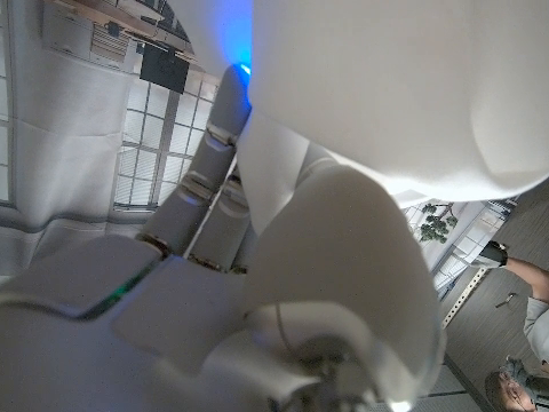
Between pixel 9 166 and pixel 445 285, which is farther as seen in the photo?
pixel 445 285

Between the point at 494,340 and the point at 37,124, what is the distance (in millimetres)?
2390

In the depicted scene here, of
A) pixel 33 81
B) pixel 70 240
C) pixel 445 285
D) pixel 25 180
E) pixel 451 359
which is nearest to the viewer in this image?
pixel 33 81

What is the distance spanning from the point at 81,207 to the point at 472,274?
2.21 metres

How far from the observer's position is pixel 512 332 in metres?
1.49

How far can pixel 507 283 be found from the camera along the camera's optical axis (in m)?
1.55

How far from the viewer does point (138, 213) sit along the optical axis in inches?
23.34

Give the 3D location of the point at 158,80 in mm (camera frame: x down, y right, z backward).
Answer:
(-215, -213, -495)

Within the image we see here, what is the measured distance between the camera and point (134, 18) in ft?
1.43

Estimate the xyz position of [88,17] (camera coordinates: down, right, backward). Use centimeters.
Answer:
(-26.5, -28.1, -41.7)

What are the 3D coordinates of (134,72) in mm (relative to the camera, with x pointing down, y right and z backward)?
(-217, -245, -474)

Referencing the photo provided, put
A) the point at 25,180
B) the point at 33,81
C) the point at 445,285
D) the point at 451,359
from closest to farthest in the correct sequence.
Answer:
1. the point at 33,81
2. the point at 25,180
3. the point at 445,285
4. the point at 451,359

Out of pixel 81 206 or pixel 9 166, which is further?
pixel 81 206

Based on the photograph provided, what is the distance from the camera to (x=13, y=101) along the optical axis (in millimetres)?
454

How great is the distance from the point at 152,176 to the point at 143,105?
0.13 m

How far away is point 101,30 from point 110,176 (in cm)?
24.3

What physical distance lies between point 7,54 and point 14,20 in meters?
0.05

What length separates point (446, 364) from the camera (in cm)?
181.0

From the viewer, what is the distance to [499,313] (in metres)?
1.57

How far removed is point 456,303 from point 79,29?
2.42 meters

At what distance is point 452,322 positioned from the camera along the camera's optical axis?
6.074 feet

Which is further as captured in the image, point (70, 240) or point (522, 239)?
point (522, 239)

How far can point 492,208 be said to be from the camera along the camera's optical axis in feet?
2.73
